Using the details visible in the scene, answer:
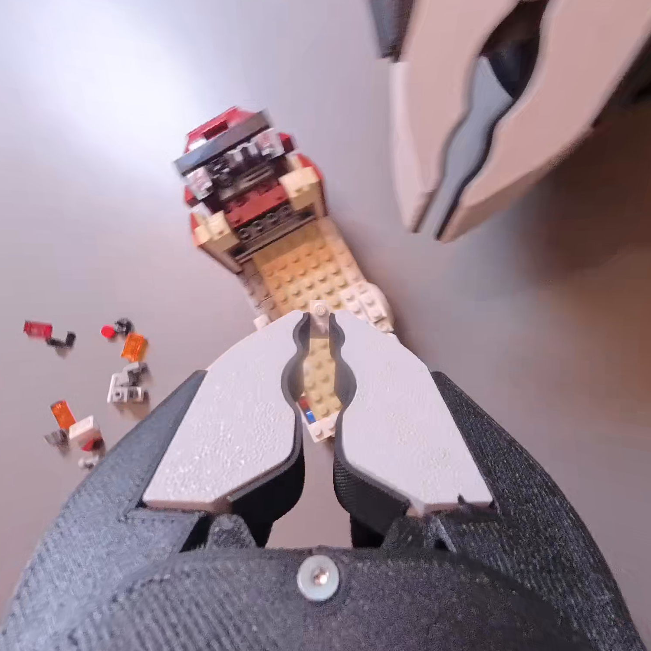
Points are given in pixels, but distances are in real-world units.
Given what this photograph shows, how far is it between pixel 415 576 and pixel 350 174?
0.213 metres

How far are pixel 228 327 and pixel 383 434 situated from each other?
6.15 inches

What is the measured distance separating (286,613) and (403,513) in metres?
0.027

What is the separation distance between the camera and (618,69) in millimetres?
106

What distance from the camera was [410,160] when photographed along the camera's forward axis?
129 mm

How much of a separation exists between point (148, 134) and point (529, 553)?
283 millimetres

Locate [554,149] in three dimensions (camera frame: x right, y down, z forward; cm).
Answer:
(7.5, -5.7, 11.7)

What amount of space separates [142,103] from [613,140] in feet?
0.953

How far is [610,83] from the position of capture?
108 mm

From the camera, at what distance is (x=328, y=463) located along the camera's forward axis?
0.651 feet

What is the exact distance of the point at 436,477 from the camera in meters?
0.067

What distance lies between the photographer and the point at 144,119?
235 millimetres

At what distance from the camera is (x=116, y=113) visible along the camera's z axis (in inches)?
9.32

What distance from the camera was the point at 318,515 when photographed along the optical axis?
195mm

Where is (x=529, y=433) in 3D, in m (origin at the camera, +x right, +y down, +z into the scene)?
(0.113, 0.061, 0.192)

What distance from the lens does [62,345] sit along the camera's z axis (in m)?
0.217

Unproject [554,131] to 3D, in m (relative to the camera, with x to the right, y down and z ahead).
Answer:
(0.073, -0.061, 0.115)

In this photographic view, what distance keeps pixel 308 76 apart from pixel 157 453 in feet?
0.799
